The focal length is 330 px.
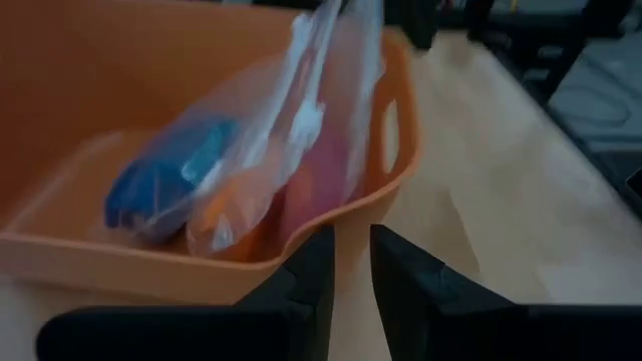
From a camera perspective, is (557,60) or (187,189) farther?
(557,60)

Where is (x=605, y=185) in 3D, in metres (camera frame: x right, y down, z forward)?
(0.272, 0.002, 0.309)

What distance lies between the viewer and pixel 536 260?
24.2cm

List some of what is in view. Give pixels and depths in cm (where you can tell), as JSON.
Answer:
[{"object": "bright blue bandage", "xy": [165, 181], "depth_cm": 19.1}, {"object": "clear plastic bag", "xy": [291, 130]}]

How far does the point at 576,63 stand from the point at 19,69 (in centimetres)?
80.7

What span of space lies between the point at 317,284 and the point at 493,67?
20.66 inches

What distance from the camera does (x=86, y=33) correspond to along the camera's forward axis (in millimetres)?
236

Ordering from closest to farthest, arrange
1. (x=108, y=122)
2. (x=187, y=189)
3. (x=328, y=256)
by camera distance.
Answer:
(x=328, y=256), (x=187, y=189), (x=108, y=122)

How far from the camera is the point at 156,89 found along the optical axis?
27.6 cm

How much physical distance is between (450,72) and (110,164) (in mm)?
427

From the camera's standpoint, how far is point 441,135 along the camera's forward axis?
1.132ft

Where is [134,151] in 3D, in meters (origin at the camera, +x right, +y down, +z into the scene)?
(-0.161, -0.027, 0.276)

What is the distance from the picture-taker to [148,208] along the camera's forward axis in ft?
0.63

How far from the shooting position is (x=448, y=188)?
28.9cm

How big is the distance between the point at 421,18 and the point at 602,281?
0.23 meters

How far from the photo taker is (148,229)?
197mm

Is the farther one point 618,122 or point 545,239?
point 618,122

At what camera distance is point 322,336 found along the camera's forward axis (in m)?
0.07
